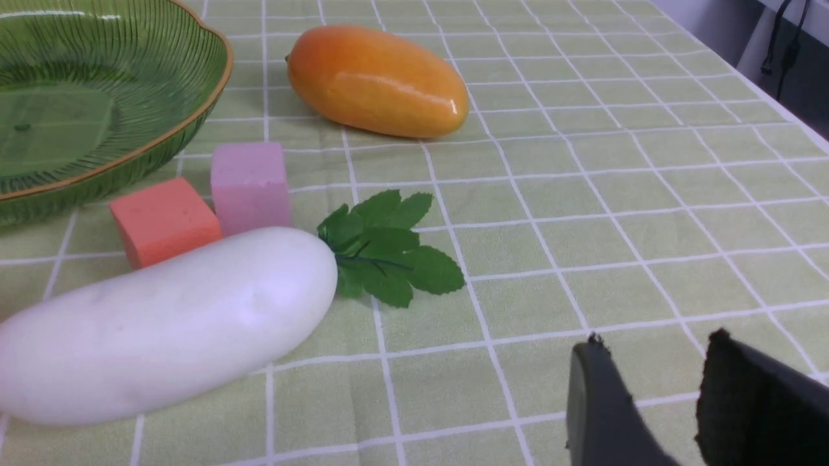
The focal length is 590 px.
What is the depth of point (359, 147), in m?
0.369
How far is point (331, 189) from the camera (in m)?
0.337
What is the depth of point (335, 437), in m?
0.227
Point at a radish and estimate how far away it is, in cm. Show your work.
Location: (136, 342)
Edge pixels: (145, 268), (189, 397)
Apparent size = √((189 − 145)² + (397 − 268)²) = 136 px
Physical size ≈ 4.9 cm
Depth = focal length × physical size / apparent size = 590 × 4.9 / 136 = 21.3 cm
